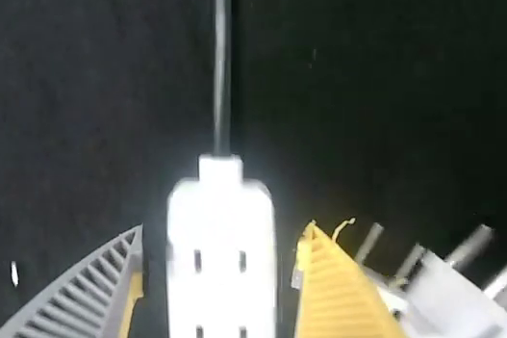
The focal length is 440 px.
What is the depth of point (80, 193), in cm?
13.5
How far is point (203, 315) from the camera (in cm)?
11.9
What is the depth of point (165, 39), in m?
0.121
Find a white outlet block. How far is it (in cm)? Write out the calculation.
Location: (221, 248)
Edges: (166, 260), (275, 260)
Size in pixels = 275 - 166 = 109 px
Real size ≈ 2.9 cm
Distance = focal length · real size / size in pixels = 440 · 2.9 / 109 = 11.7 cm
